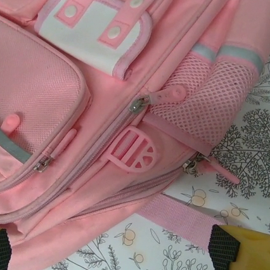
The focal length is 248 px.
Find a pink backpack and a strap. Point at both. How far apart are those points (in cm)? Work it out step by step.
Pink backpack: pixel (60, 125), depth ≈ 19.2 cm
Strap: pixel (180, 217), depth ≈ 20.9 cm
Difference across the image ≈ 12.5 cm
Depth difference = 20.9 - 19.2 = 1.7 cm
Straight-line distance = √(difference across the image² + depth difference²) = √(12.5² + 1.7²) = 12.6 cm
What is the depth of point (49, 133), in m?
0.197
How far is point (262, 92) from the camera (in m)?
0.229
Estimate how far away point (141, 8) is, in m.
0.215
